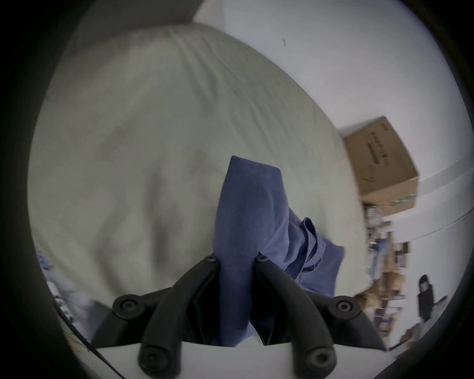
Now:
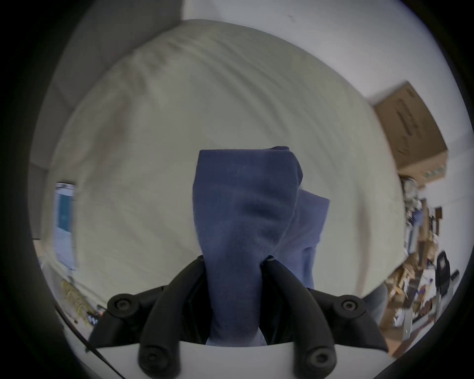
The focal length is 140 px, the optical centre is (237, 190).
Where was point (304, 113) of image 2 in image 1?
[244, 96]
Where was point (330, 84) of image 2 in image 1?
[294, 99]
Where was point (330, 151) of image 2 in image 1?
[262, 127]
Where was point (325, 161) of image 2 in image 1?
[251, 130]
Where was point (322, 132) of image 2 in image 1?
[259, 114]
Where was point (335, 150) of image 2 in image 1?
[270, 130]
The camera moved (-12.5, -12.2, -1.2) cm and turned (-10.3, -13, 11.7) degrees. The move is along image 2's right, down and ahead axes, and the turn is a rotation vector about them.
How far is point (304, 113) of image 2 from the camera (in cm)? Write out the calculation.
In image 1: (244, 96)
Lens distortion: too large to triangulate
Estimated depth ≈ 27.0 cm
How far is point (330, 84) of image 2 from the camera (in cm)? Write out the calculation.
In image 1: (294, 99)
Lens distortion: too large to triangulate
Estimated depth ≈ 39.8 cm
